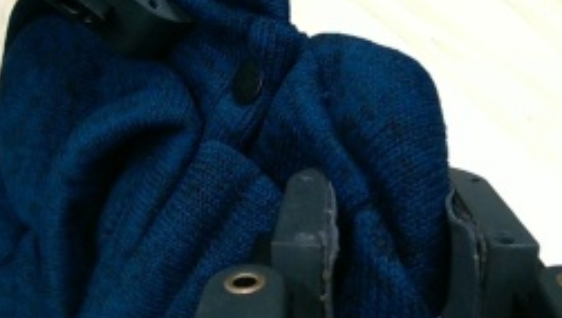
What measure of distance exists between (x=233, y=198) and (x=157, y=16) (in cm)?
5.1

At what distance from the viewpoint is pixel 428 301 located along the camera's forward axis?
8.3 cm

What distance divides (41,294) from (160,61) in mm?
96

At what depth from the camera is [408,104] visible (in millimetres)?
86

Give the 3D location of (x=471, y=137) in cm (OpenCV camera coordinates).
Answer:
(9.7, -1.1, 23.9)

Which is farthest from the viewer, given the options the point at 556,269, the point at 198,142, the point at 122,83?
the point at 122,83

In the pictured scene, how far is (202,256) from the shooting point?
0.322ft

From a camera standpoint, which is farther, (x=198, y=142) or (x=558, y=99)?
(x=558, y=99)

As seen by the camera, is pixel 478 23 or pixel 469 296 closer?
pixel 469 296

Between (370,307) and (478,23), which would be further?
(478,23)

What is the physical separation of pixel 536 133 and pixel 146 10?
0.202 meters

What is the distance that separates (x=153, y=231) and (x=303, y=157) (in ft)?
0.110

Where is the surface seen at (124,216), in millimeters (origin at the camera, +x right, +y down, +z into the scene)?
(-34, 13, 113)

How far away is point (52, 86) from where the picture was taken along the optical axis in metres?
0.155

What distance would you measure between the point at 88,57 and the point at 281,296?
11.5cm

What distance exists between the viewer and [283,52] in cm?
10.4

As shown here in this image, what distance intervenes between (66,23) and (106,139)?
5.9 centimetres

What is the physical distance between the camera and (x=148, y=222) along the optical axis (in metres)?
0.105

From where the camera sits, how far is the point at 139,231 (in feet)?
0.344

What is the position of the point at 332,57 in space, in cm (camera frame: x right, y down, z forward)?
(1.1, -2.1, 9.9)

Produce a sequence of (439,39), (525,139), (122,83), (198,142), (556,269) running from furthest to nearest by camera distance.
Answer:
1. (439,39)
2. (525,139)
3. (122,83)
4. (198,142)
5. (556,269)

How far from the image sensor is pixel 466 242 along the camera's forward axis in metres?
0.076

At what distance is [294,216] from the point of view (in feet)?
0.260
